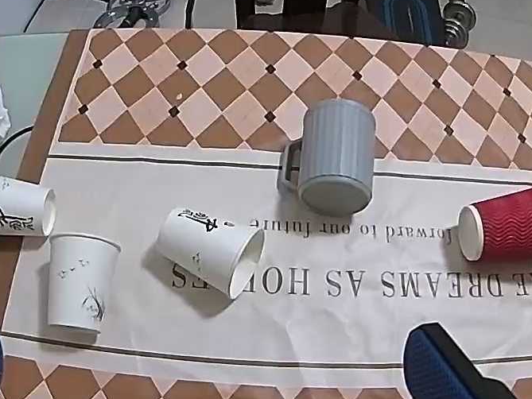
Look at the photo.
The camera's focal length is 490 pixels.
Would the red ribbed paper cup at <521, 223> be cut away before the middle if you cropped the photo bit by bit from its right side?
yes

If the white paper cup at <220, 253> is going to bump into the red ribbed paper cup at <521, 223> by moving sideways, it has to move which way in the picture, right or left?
right

